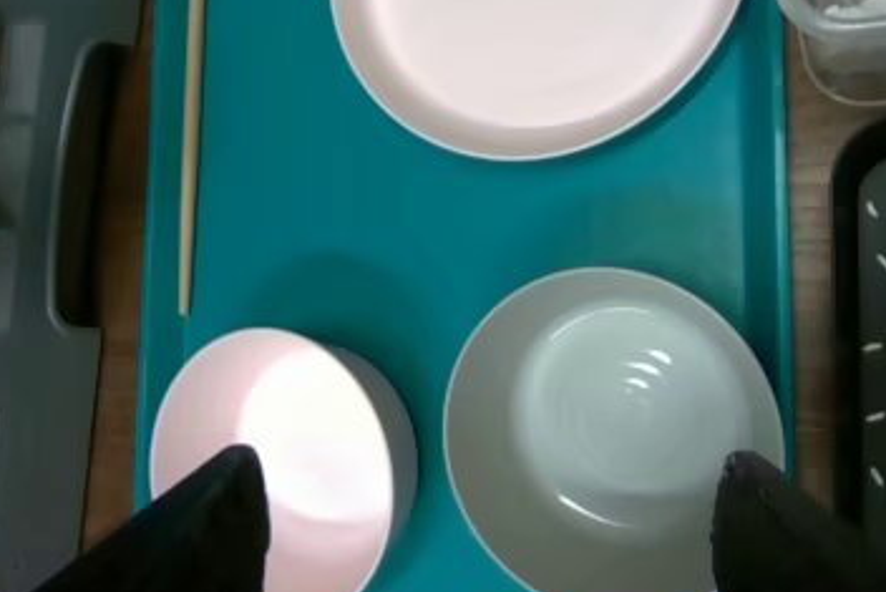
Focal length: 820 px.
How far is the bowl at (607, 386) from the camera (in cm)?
29.9
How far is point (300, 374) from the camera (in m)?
0.364
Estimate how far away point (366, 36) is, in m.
0.371
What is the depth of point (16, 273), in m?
0.393
